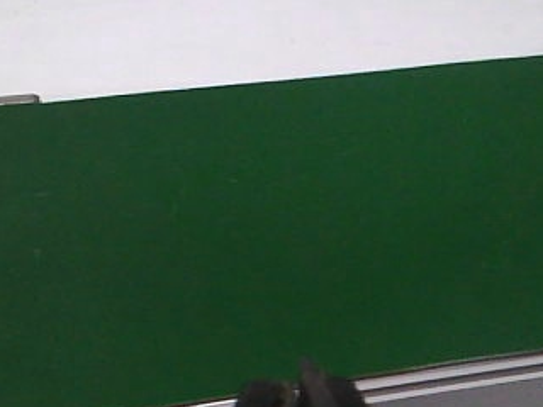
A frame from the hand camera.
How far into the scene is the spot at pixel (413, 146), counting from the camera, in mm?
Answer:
I'd say 356 millimetres.
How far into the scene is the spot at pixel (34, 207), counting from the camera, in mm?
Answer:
I'd say 330 millimetres.
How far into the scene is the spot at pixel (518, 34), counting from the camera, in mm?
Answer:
I'd say 510 millimetres.
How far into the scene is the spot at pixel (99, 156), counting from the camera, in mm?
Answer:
I'd say 347 millimetres.
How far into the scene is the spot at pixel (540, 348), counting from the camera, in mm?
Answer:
I'd say 299 millimetres.
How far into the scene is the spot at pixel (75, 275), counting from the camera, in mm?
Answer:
I'd say 311 millimetres.
